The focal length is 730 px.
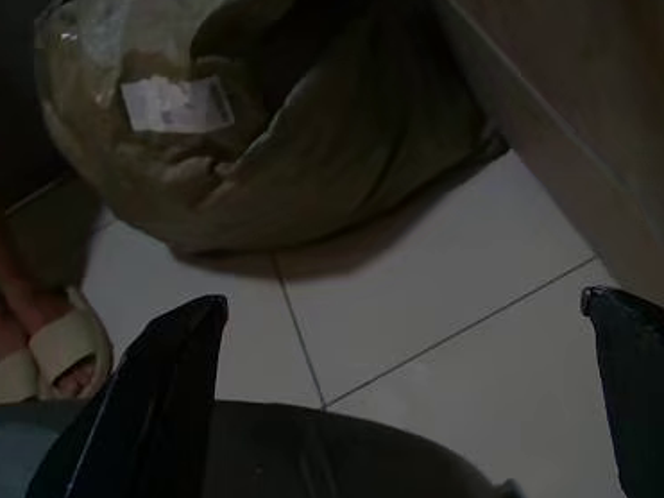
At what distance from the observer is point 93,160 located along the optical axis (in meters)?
0.92

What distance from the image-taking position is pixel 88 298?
3.934 feet

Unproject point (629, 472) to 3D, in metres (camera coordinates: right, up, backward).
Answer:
(0.041, -0.031, -0.100)

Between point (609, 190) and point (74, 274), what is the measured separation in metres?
0.90

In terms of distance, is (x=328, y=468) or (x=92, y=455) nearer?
(x=92, y=455)

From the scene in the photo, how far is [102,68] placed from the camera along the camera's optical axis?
82.0 cm

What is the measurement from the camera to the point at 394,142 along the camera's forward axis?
2.925 ft

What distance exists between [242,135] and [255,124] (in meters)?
0.02

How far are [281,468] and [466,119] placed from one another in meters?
0.71

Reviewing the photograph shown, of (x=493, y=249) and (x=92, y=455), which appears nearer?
(x=92, y=455)

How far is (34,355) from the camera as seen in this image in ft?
3.74

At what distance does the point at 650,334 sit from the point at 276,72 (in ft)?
2.46

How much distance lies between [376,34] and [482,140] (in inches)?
8.40

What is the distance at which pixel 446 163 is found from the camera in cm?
94.9

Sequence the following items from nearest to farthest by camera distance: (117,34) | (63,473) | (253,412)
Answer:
(63,473), (253,412), (117,34)

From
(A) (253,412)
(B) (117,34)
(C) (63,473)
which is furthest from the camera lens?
(B) (117,34)

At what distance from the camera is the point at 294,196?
2.921ft

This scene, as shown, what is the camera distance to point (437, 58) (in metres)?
0.90

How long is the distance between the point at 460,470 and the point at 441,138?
1.930ft

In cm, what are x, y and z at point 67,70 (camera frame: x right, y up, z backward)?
(-31.9, 21.5, -86.6)

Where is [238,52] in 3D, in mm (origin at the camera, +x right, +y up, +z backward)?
(-101, 214, -776)

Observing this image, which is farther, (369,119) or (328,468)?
(369,119)

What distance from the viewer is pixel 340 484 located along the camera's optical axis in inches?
12.60
